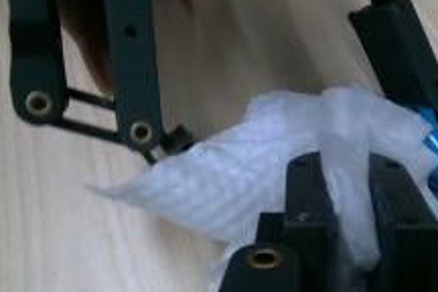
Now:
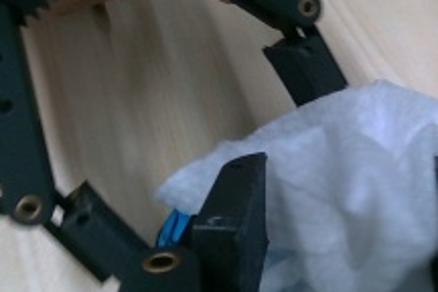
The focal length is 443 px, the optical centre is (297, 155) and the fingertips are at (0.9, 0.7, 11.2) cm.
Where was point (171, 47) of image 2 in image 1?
[246, 27]
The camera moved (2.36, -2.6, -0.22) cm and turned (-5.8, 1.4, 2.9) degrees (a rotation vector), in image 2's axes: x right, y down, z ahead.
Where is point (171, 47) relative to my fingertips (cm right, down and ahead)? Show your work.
In image 1: (246, 27)
Lens distortion: small
With the camera's turn undone = (246, 27) rotated by (5.8, -1.4, -2.9) degrees = (225, -21)
Disparity in y = -21 - 47 = -68 px
Pixels from centre = -21 - 155 = -176 px
Depth = (focal length * move down - pixels from centre * move ahead) / disparity = (443 * (-2.6) - (-176) * (-0.22)) / (-68) = (-1151.8 - 38.72) / (-68) = -1190.52 / (-68) = 17.5 cm
Right of the camera = (x - centre x) * depth / focal length = (171 - 297) * 17.5 / 443 = -5.0 cm
Down from the camera = (y - centre y) * depth / focal length = (47 - 155) * 17.5 / 443 = -4.3 cm
Offset = (right, down, depth) - fingertips = (-5.0, -4.3, 17.5) - (0.9, 0.7, 11.2) = (-5.9, -5.0, 6.3) cm
Between the fingers? no
